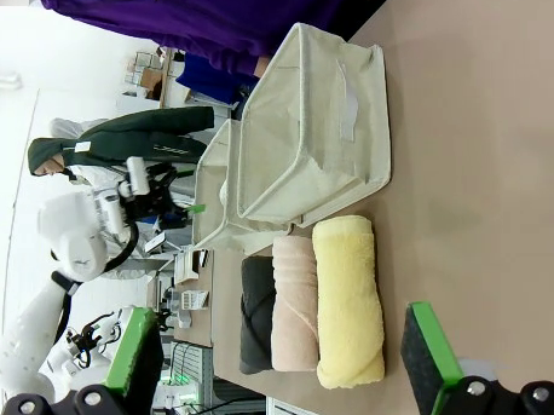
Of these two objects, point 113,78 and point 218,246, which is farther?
point 113,78

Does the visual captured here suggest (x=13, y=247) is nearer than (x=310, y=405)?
No

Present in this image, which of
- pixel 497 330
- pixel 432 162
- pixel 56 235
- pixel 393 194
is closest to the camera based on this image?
pixel 497 330

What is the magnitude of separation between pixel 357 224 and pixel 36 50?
541.0 cm

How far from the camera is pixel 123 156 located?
2062 mm

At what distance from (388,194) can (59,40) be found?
17.145ft

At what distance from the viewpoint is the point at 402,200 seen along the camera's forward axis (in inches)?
20.51

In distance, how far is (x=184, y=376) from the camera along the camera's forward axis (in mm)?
2466

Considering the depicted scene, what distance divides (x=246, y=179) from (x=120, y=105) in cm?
532.1

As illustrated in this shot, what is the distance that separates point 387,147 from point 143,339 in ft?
1.563

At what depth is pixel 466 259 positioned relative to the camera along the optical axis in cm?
41.1

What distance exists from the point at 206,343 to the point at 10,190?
3819 millimetres

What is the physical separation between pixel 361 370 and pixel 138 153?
1.834 m

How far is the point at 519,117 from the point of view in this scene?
1.189 ft

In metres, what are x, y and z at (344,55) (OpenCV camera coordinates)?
(0.094, -0.215, 0.585)

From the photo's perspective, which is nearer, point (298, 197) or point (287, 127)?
point (298, 197)

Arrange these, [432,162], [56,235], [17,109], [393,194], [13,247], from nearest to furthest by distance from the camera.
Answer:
[432,162], [393,194], [56,235], [13,247], [17,109]

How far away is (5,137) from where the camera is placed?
4.739 m

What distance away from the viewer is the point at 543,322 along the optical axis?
31.4cm

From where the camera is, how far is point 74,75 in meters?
5.102

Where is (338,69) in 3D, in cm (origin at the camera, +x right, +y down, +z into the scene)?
(8.2, -18.6, 56.5)

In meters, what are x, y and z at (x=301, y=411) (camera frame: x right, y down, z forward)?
(0.058, 0.496, 0.980)

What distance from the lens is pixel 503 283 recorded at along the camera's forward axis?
0.362 metres
